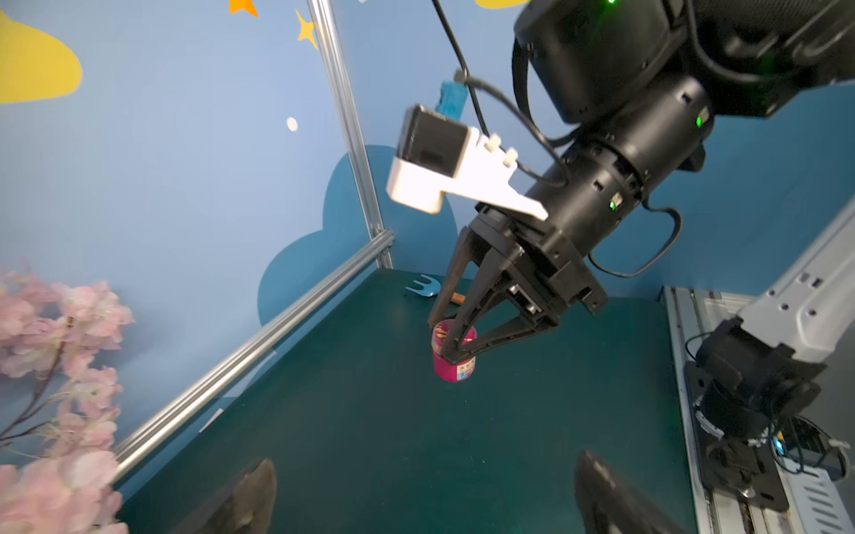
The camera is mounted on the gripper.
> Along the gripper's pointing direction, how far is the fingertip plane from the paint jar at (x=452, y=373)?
10.3 cm along the approach axis.
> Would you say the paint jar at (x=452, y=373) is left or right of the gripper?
My answer: right.
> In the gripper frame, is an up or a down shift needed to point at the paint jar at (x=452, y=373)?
The gripper should go down.
